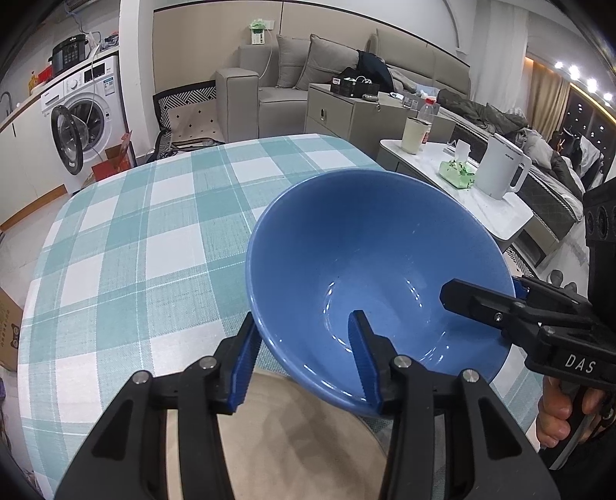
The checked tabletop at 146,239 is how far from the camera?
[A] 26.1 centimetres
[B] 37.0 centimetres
A
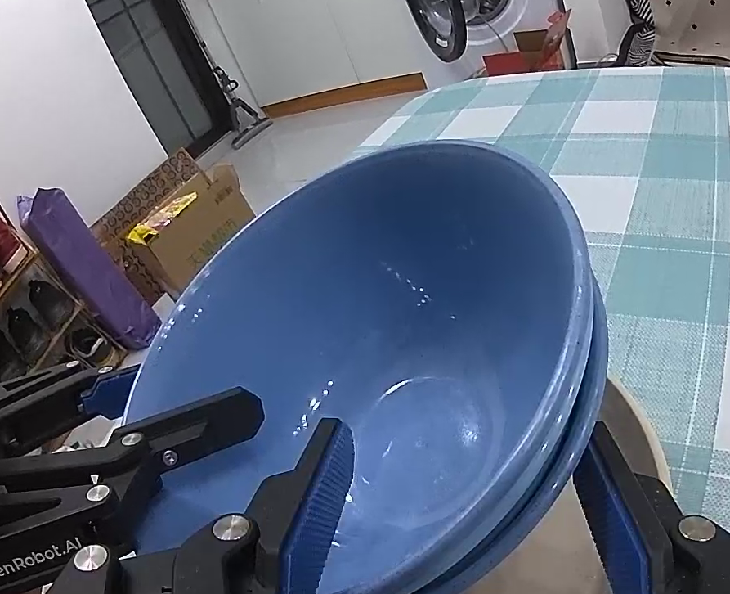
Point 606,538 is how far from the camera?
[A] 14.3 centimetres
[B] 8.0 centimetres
B
